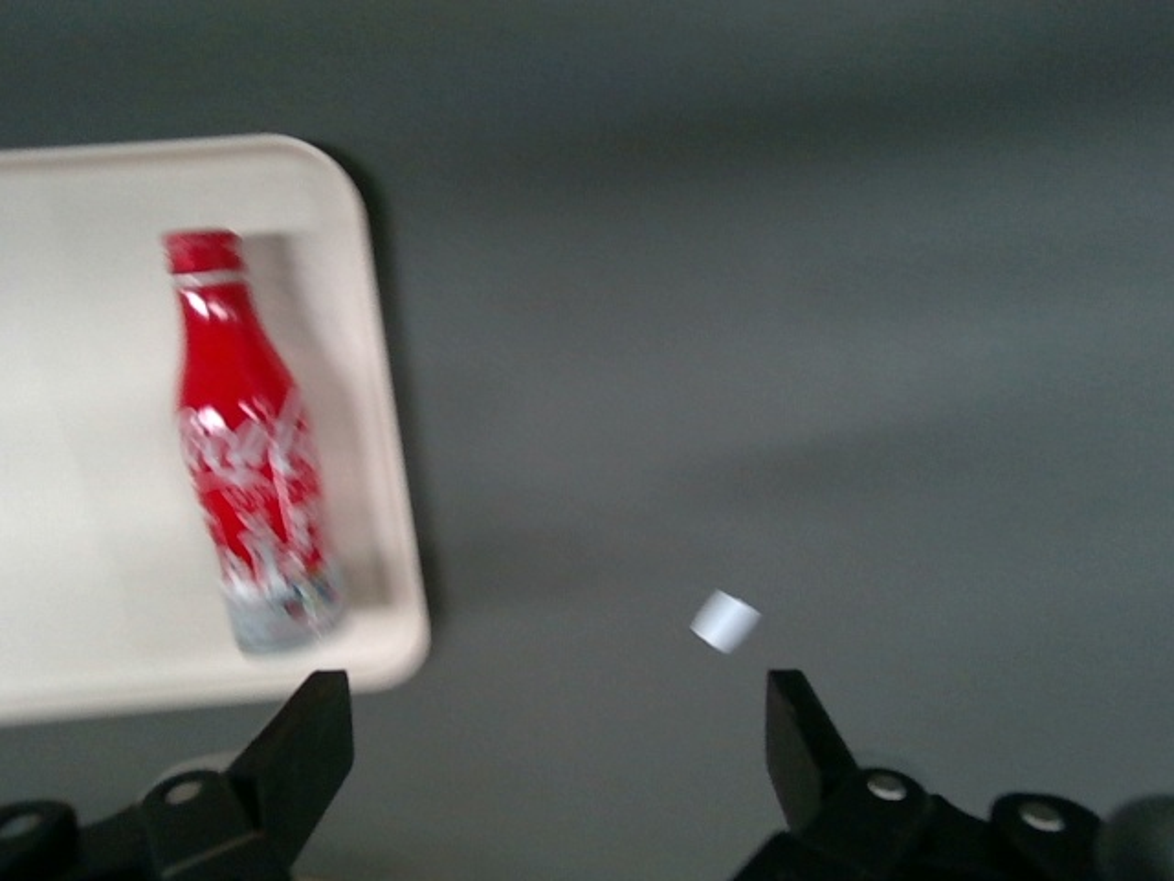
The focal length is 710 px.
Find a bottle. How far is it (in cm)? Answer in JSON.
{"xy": [246, 441], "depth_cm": 29.4}
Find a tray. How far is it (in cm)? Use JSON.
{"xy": [116, 624], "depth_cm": 35.9}
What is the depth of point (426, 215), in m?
0.317
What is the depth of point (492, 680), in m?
0.382
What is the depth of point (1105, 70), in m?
0.318
